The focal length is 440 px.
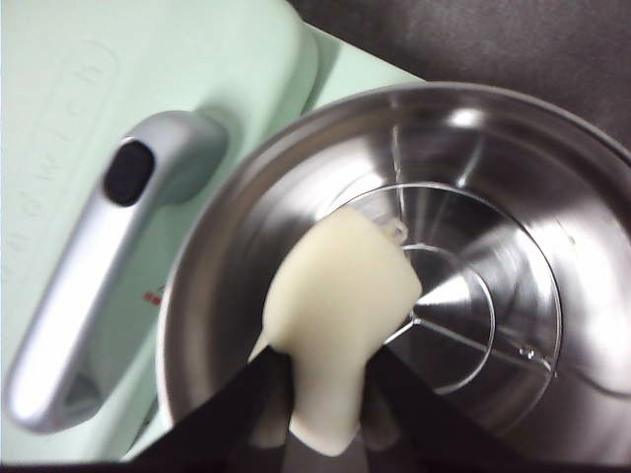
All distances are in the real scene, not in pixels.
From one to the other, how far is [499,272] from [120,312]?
0.16 m

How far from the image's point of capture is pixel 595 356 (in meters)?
0.16

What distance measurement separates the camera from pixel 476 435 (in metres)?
0.07

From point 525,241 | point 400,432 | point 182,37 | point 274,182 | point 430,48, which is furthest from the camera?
point 430,48

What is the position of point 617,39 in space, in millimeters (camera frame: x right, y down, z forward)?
(157, -105, 237)

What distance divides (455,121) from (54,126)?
17.4 cm

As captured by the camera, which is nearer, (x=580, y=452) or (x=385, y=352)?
(x=385, y=352)

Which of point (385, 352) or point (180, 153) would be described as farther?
point (180, 153)

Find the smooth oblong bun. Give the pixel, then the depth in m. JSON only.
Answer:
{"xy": [340, 315], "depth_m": 0.100}

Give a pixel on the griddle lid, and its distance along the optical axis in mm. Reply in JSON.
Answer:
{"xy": [149, 89], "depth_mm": 192}

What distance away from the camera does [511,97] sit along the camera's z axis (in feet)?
0.39

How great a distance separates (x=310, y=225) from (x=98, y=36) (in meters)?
0.13

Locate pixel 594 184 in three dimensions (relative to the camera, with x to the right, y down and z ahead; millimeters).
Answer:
(80, -15, 131)

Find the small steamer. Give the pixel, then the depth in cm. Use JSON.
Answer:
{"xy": [513, 197], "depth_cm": 15.8}

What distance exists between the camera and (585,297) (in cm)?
15.7

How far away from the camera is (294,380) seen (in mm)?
106

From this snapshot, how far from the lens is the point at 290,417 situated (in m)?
0.11

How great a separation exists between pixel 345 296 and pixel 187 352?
0.225ft

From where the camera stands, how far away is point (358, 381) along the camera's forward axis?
101 millimetres

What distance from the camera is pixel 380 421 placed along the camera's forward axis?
0.294 feet
